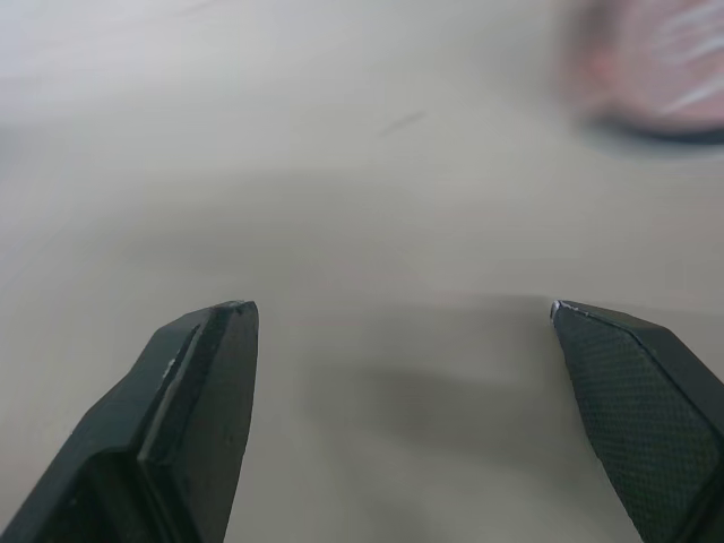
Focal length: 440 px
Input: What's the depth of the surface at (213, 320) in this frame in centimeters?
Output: 7.5 centimeters.
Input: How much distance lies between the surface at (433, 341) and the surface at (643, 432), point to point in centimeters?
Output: 4.8 centimeters.
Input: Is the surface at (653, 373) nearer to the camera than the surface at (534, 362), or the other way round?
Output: The surface at (653, 373).
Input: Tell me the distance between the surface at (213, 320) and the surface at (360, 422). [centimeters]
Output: 4.3 centimeters.
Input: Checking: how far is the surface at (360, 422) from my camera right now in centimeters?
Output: 9.9 centimeters.
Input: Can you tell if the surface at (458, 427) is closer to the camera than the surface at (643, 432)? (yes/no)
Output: No.
